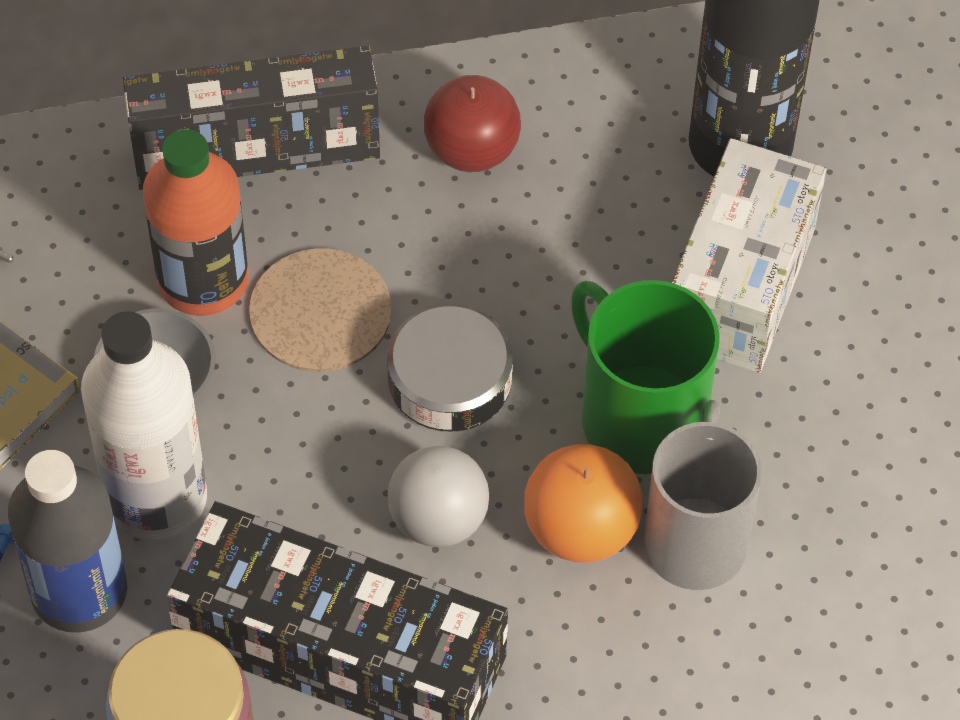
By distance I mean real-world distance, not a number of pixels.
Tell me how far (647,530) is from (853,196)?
0.326 metres

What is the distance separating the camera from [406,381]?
1962 millimetres

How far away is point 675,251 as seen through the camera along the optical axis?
205.8 centimetres

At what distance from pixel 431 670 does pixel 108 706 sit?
20.2 centimetres

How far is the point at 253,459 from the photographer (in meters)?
1.970

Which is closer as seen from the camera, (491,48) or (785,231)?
(785,231)

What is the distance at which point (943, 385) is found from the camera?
2005 millimetres

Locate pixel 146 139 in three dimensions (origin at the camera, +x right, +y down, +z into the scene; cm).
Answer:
(-23.2, -15.3, 202.9)

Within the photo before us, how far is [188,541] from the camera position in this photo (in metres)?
1.938

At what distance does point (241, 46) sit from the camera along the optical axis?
106.15 inches

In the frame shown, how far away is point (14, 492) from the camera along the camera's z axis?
1.824 metres

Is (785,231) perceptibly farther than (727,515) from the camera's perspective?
Yes

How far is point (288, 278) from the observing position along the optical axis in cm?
203.9

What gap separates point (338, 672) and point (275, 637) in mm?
46

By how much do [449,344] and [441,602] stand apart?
0.216 metres

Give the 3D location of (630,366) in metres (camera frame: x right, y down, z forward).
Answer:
(0.103, 0.004, 2.004)

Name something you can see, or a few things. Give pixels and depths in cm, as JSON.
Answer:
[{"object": "ball", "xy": [438, 496], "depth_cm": 188.6}, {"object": "box", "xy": [262, 111], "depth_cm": 202.3}]

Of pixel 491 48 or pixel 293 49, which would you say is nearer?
pixel 491 48
